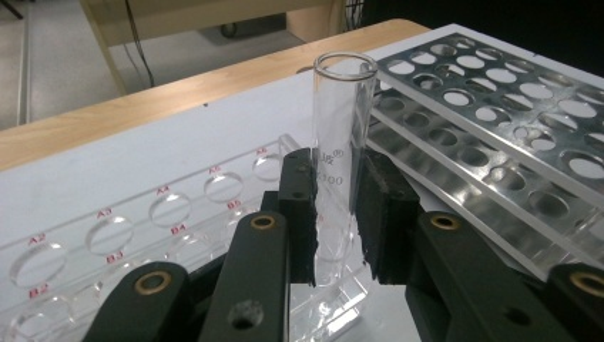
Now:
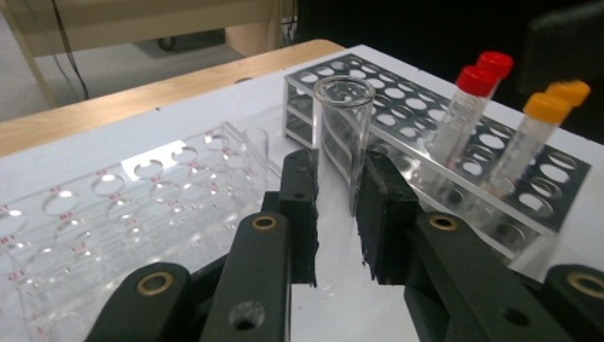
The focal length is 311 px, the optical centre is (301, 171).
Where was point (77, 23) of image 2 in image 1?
[145, 12]
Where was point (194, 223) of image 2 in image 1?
hidden
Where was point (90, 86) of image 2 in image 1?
[156, 73]
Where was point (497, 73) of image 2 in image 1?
out of view
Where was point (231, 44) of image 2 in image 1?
[292, 30]
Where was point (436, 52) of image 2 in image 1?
[536, 32]
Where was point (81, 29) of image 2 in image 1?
[149, 17]
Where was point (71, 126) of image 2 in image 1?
[114, 122]
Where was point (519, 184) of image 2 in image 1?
out of view
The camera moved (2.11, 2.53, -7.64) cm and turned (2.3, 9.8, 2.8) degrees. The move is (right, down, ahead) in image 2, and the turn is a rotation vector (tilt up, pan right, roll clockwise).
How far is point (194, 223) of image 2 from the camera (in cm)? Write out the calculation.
Same point in image 1: hidden, so can't triangulate
Depth ≈ 16.8 cm
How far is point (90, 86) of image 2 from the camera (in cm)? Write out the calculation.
Same point in image 1: (156, 73)
Lens distortion: small
Without the rotation = (156, 73) rotated by (-2.3, -9.8, -2.8) degrees = (82, 86)
Disparity in x = 82 - 90 = -8 px, too small to triangulate
Depth ≈ 169.6 cm
